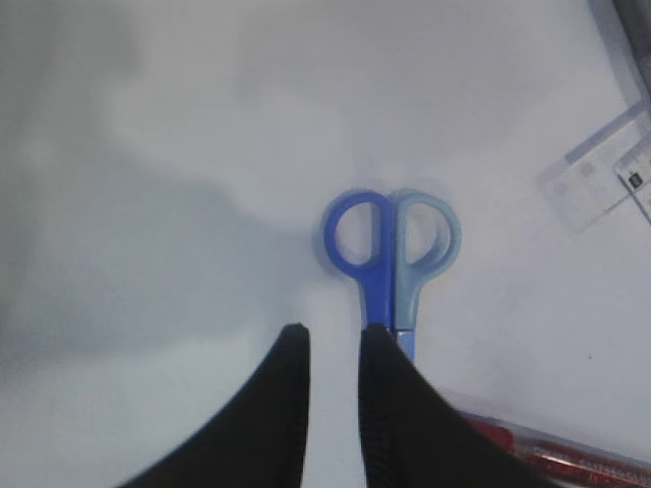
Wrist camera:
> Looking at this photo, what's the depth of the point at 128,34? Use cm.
Roughly 19.0 centimetres.
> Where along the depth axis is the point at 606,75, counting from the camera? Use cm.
Roughly 20.8 centimetres.
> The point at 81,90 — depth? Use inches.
Roughly 7.5 inches.
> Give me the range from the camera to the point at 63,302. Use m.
Roughly 0.192 metres.
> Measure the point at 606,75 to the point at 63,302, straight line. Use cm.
Roughly 23.4 centimetres.
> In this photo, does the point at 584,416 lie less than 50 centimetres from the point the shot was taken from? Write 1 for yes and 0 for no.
1
